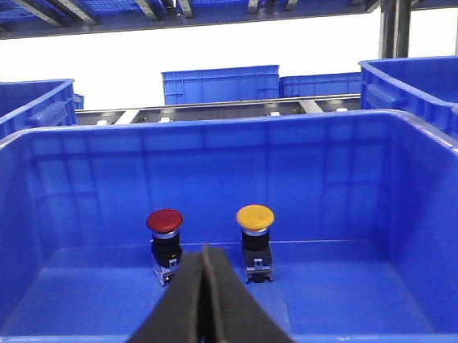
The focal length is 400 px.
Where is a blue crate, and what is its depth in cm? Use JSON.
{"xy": [257, 83], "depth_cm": 134.5}
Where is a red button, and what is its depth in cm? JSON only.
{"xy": [166, 220], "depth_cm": 40.4}
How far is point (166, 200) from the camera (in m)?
0.466
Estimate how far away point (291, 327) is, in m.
0.360
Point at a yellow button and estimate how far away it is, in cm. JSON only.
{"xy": [255, 217], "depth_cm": 39.4}
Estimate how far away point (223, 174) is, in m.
0.447
